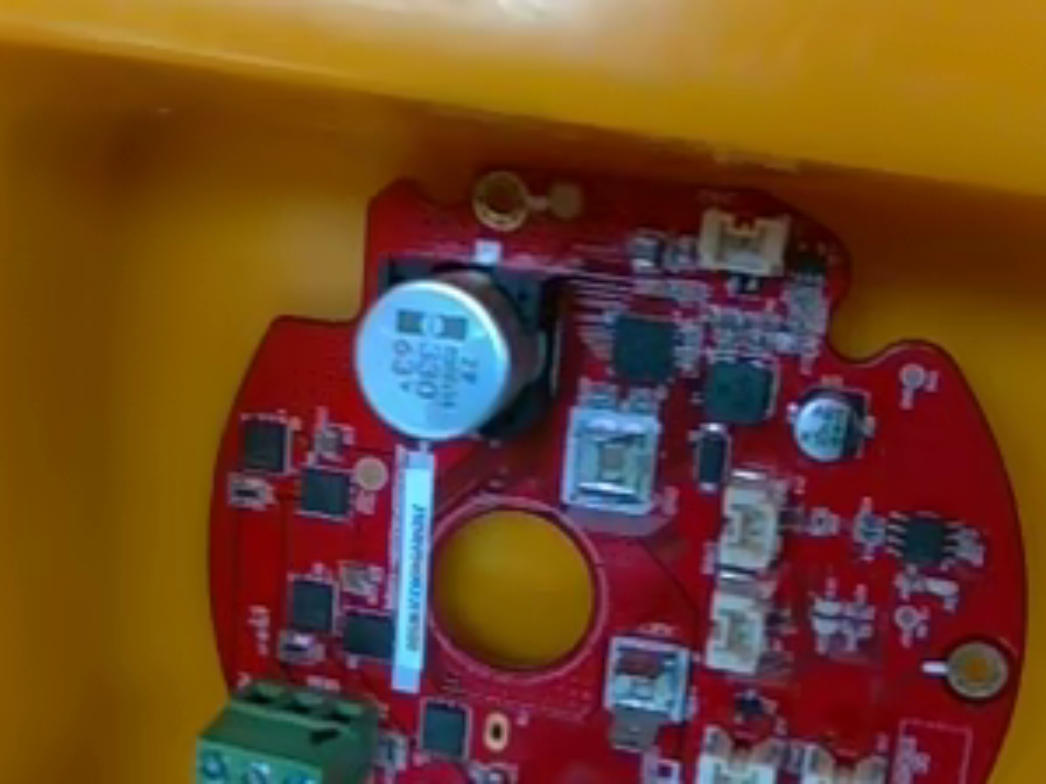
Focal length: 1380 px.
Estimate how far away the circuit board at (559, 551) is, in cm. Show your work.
Physical span ≈ 9.1 cm
Endpoints: (218, 466), (1019, 666)
Span in pixels = √((1019 - 218)² + (666 - 466)²) = 826 px
Distance = focal length · physical span / span in pixels = 1380 · 9.1 / 826 = 15.2 cm
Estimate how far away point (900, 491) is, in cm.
14.1
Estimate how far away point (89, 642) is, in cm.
16.5
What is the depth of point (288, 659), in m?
0.161
